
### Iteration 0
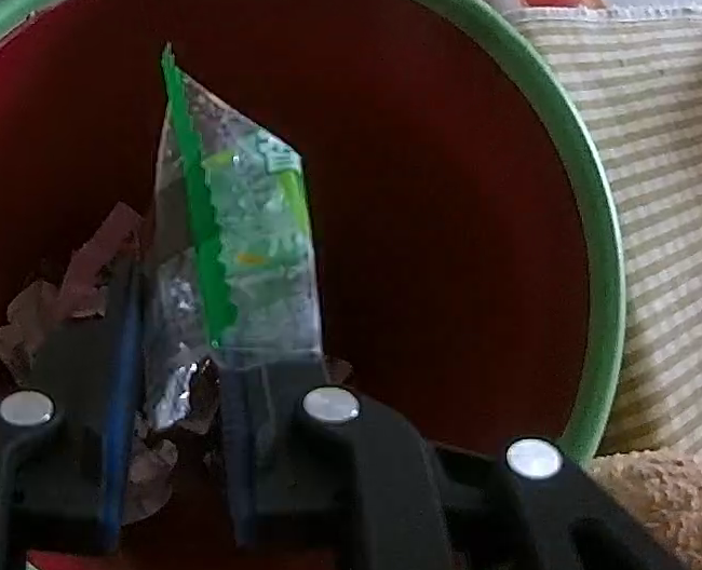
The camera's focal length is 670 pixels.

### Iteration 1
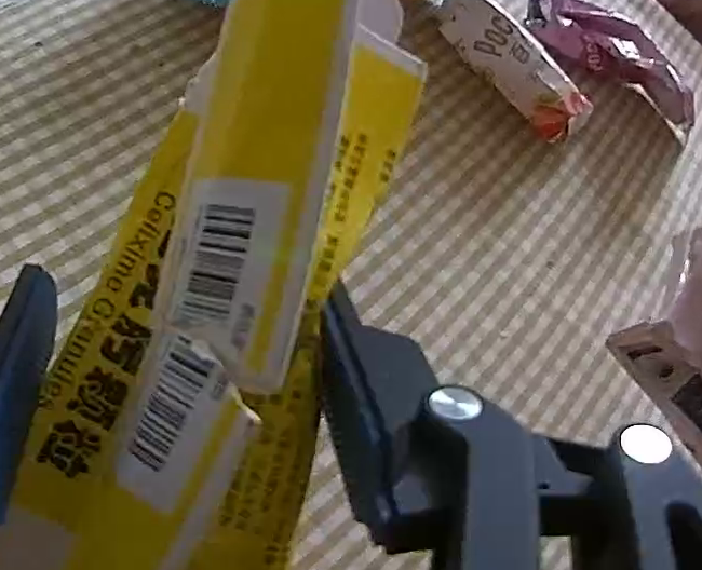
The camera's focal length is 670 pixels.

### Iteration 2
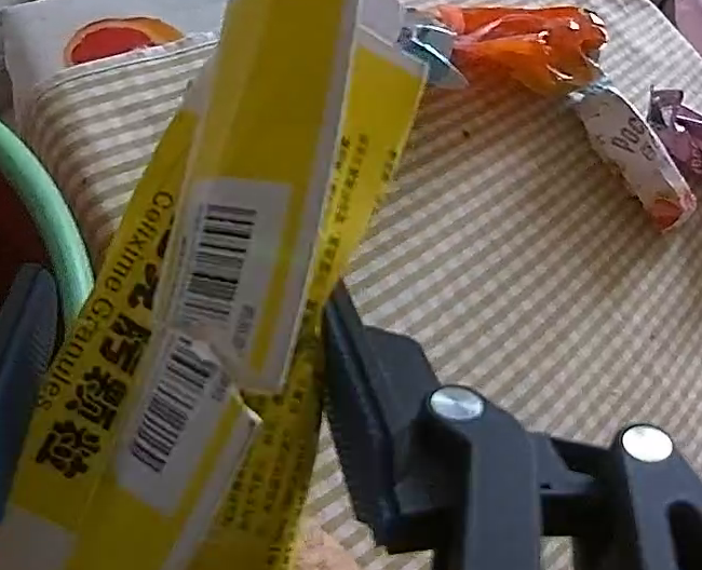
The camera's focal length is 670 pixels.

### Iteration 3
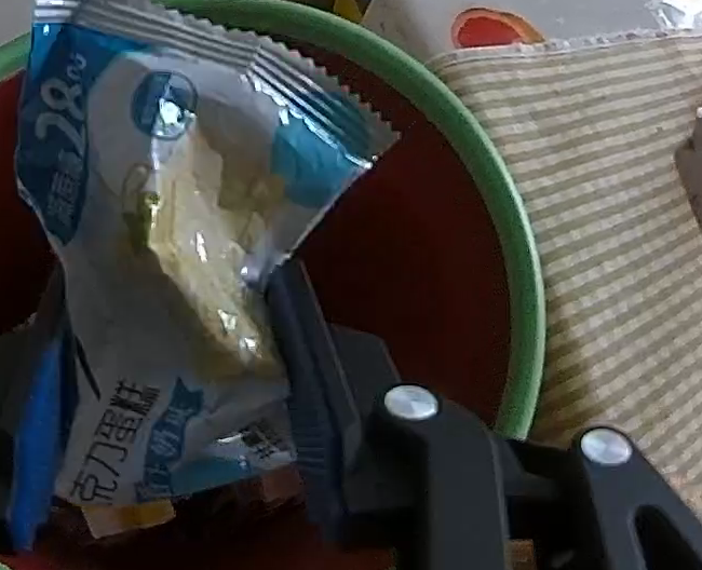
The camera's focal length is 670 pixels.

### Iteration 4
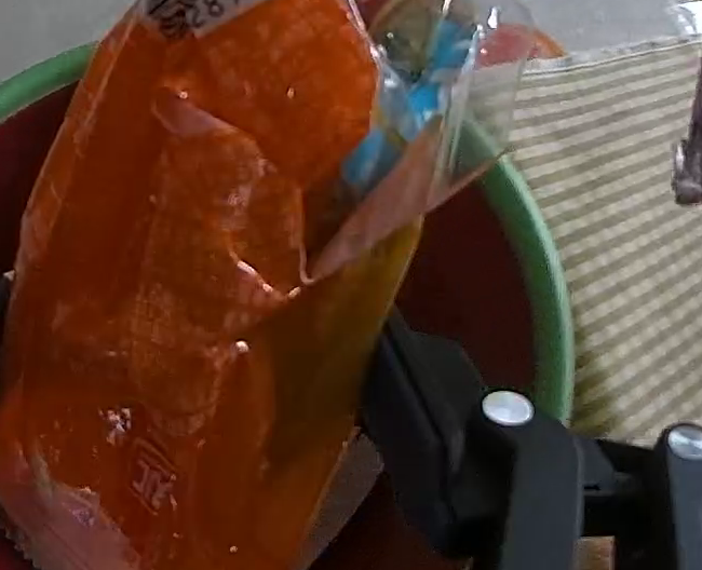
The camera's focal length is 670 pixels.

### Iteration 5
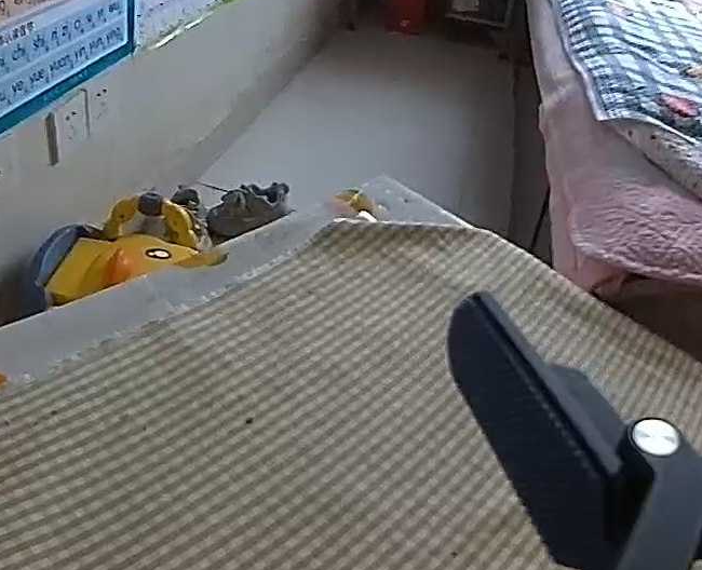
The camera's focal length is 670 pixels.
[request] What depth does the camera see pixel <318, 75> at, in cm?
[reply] The depth is 210.6 cm.
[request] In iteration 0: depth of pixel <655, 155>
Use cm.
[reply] Somewhere near 30.0 cm.
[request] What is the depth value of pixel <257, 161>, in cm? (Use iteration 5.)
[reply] That's 162.7 cm.
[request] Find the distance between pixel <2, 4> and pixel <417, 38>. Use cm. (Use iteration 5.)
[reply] Close to 208.3 cm.
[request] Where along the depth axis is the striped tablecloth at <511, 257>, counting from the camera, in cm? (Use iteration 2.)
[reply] The striped tablecloth at <511, 257> sits about 35.0 cm away.
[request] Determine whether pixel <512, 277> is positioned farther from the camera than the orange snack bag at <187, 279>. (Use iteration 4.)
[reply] Yes.
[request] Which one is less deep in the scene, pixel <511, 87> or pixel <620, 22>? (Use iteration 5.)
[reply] Pixel <620, 22>.
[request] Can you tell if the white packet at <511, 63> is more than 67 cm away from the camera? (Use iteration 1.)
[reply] No.
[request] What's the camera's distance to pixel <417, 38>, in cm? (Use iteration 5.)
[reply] Maybe 253.3 cm.
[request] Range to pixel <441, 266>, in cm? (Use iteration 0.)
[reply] Pixel <441, 266> sits about 29.7 cm away.
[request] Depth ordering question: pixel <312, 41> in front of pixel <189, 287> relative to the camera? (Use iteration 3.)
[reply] No.
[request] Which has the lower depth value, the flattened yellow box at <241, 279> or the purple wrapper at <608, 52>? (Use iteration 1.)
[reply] The flattened yellow box is the nearer one.
